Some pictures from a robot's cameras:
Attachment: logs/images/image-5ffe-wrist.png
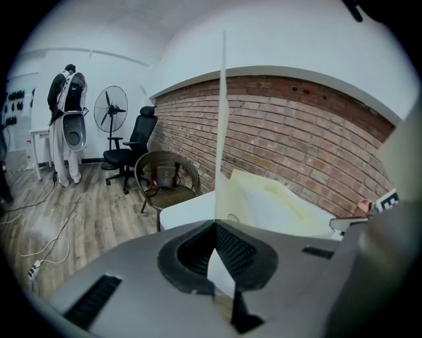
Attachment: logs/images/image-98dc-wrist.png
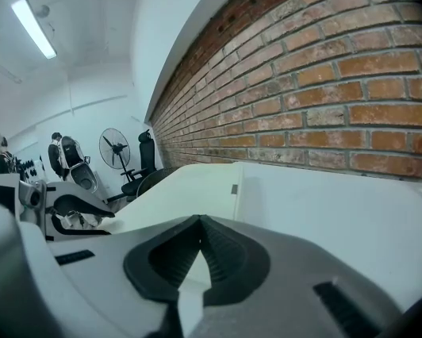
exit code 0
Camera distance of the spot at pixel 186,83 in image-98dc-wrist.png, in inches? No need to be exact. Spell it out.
twenty-seven inches
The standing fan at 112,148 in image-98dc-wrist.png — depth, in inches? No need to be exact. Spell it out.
sixty-eight inches
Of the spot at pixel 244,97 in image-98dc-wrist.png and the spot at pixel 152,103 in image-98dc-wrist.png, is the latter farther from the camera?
yes
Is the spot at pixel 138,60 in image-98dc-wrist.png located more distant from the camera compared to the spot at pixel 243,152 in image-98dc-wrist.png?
yes
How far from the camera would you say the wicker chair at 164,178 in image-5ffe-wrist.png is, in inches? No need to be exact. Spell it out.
thirty-three inches
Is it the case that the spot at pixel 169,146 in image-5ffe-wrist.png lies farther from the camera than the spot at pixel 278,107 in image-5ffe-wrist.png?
yes
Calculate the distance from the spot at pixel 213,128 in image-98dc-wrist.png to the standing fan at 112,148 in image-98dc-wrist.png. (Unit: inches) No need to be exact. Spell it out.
eighty-two inches
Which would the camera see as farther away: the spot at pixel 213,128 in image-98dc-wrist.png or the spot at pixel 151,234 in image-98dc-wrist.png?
the spot at pixel 213,128 in image-98dc-wrist.png
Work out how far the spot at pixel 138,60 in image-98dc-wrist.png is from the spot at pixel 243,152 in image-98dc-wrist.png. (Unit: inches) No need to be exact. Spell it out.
seventy-one inches
